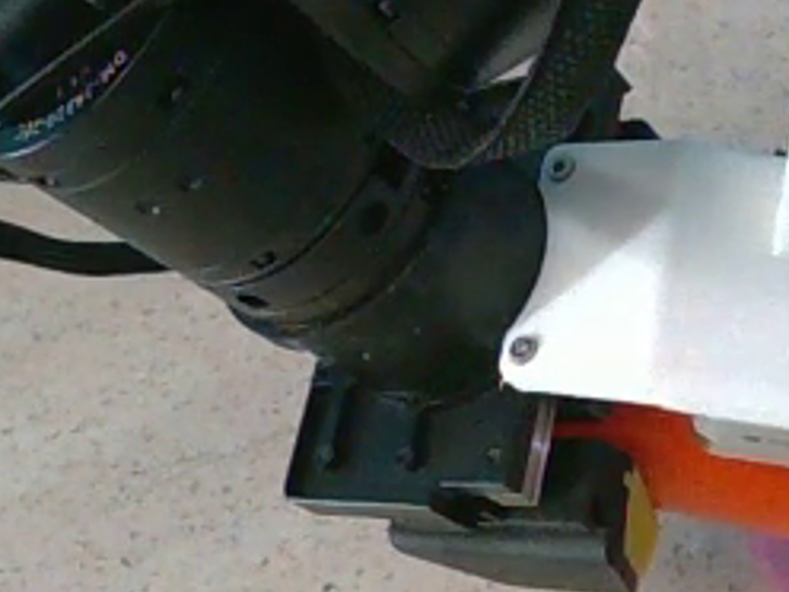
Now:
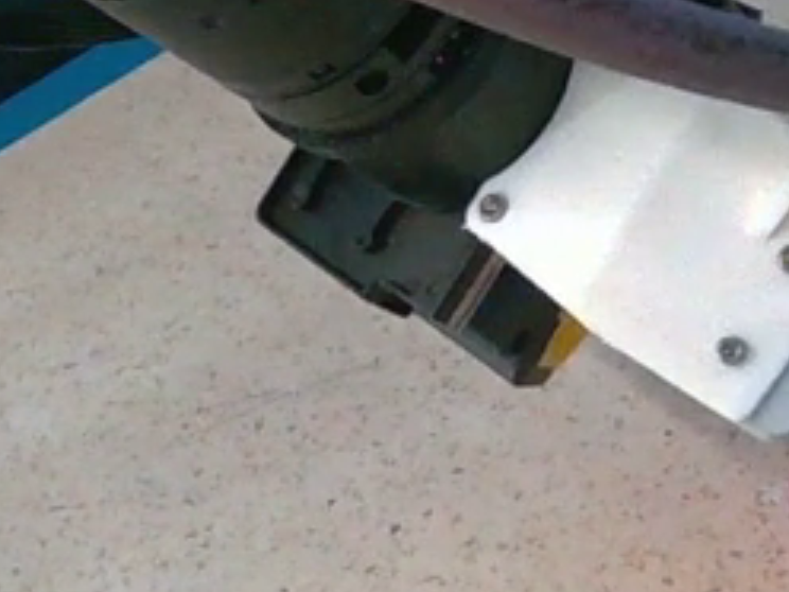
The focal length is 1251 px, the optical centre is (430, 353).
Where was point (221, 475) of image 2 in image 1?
[157, 537]
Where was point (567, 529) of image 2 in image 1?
[494, 585]
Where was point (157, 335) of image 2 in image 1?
[93, 399]
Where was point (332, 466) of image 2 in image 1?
[266, 526]
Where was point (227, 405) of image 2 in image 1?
[163, 468]
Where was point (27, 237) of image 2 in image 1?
out of view
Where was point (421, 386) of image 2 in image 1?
hidden
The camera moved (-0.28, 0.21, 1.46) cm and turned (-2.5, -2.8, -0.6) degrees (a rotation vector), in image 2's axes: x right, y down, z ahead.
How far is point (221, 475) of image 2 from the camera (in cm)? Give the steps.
In image 1: (157, 537)
Lens distortion: small
Without the rotation = (157, 537) rotated by (2.5, 2.8, 0.6) degrees = (220, 478)
Disparity in y = 478 − 475 = 3 px, too small to triangulate
Estimated depth ≈ 44.0 cm
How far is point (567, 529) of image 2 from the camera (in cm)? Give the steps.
In image 1: (494, 585)
Lens distortion: small
Without the rotation = (494, 585) rotated by (2.5, 2.8, 0.6) degrees = (553, 531)
Disparity in x = 553 − 567 = -14 px
Pixels from centre = 553 − 430 = 123 px
Depth = (focal length × move right − pixels from centre × move ahead) ÷ disparity = (1251 × (-0.28) − 123 × 1.46) ÷ (-14) = (-350.28 − 179.58) ÷ (-14) = -529.86 ÷ (-14) = 37.8 cm
